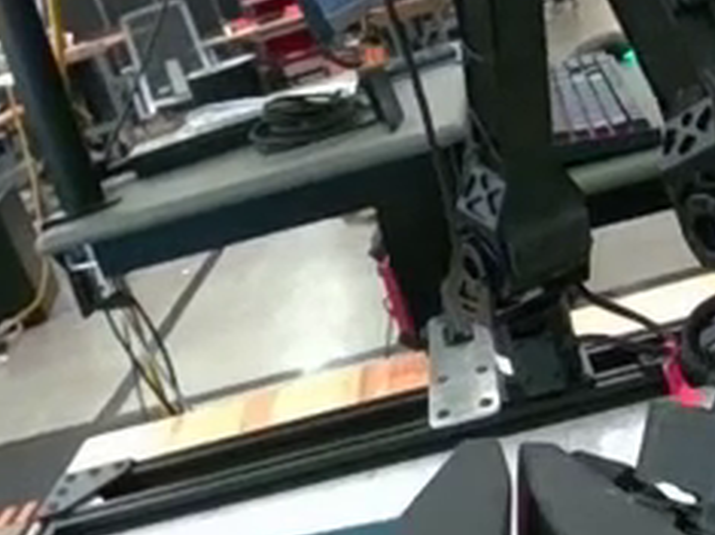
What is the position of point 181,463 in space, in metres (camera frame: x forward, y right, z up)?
(0.734, -0.129, -0.146)

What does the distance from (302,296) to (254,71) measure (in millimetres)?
2265

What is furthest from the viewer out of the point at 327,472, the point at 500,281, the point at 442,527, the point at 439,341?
the point at 439,341

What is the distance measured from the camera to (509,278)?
61.3 cm

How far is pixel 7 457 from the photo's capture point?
10.087 feet

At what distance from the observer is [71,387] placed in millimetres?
3445

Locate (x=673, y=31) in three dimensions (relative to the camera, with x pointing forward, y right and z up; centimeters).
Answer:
(41.7, 13.6, 10.1)

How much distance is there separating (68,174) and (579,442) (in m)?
0.66

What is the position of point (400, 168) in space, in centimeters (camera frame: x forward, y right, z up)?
(94.0, 4.2, 9.3)

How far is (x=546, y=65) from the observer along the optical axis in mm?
569

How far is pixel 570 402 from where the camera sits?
0.64 m

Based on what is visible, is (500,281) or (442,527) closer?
(442,527)

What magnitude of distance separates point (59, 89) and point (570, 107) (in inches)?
21.24

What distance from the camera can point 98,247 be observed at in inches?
40.23

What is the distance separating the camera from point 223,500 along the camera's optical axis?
0.68 meters

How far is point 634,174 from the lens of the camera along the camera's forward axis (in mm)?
907

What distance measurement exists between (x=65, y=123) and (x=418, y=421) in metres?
0.56

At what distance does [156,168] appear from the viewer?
3.783ft

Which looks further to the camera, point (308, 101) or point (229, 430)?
point (308, 101)

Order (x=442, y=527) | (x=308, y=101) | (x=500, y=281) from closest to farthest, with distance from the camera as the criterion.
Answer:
1. (x=442, y=527)
2. (x=500, y=281)
3. (x=308, y=101)

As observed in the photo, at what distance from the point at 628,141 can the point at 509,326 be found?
36.2 centimetres

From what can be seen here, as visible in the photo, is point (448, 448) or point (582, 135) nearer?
point (448, 448)
